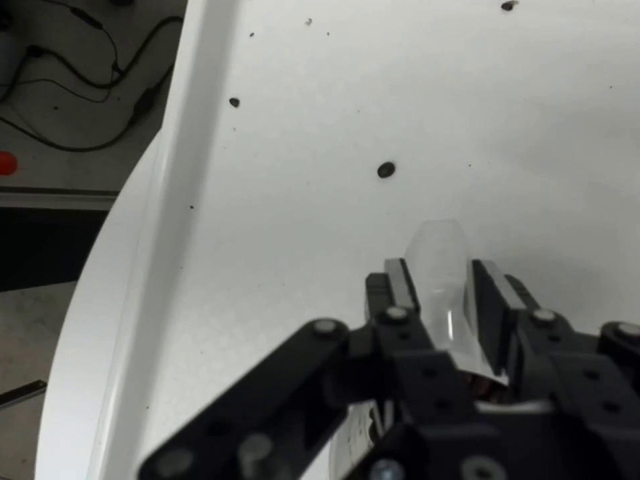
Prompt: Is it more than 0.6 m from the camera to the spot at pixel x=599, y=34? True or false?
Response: false

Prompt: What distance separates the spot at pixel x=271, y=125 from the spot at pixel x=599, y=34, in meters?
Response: Approximately 0.188 m.

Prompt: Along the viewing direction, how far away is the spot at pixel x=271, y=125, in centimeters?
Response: Looks like 30.3 cm.

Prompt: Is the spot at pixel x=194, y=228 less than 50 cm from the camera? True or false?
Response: true

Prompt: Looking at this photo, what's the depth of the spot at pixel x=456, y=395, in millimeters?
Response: Around 91 mm.

